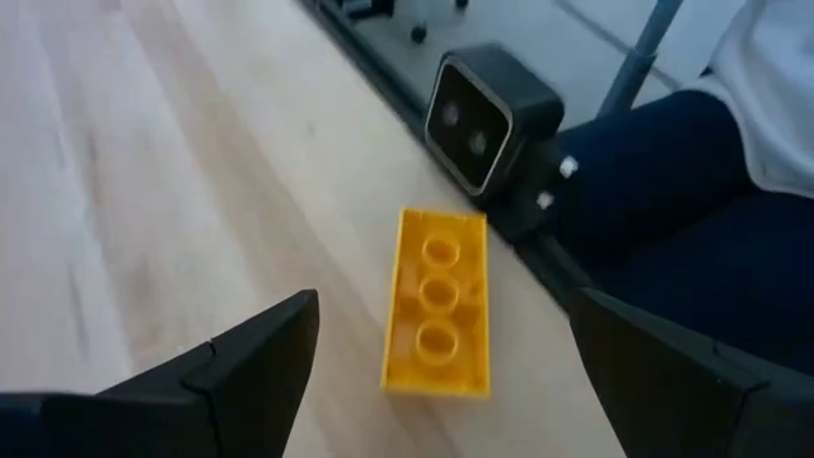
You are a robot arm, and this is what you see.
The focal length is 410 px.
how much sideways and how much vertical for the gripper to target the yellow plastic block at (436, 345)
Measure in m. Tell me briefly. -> Shift 0.002 meters left and 0.020 meters down.
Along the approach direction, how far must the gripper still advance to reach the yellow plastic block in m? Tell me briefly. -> Around 0.010 meters to go.
